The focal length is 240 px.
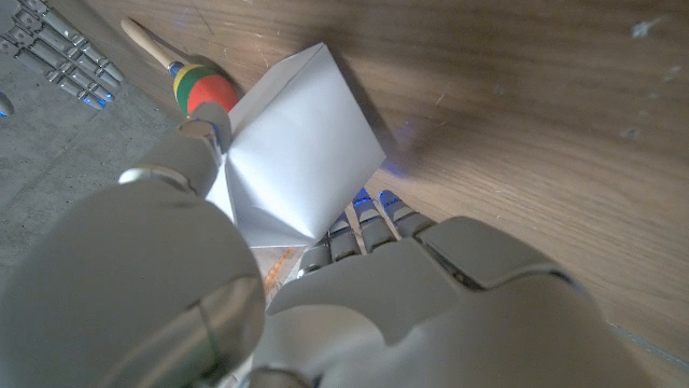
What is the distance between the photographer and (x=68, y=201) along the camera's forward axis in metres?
0.74

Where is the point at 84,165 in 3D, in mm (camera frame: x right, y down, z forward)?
(-788, -97, 746)

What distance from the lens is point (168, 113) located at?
32.40 inches

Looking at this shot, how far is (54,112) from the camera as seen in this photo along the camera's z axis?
664mm

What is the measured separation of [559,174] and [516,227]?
6.9cm

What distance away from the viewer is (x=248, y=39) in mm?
185

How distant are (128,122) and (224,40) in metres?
0.84

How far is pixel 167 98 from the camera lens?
0.60 m

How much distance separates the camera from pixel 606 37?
7.3 cm

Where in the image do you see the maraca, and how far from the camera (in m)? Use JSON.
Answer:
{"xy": [199, 87], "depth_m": 0.240}

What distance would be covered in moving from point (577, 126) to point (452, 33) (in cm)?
6.1

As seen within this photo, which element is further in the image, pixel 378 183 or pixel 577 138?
pixel 378 183

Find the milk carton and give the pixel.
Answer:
(301,151)

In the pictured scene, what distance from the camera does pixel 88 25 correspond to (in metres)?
0.46

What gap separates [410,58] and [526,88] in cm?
5.1

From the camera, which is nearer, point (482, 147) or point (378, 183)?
point (482, 147)

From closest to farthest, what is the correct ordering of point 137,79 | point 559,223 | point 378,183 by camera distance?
point 559,223 < point 378,183 < point 137,79

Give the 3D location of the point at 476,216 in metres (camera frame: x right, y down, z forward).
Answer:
(0.112, 0.012, 0.197)

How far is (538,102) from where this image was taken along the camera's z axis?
0.10 meters
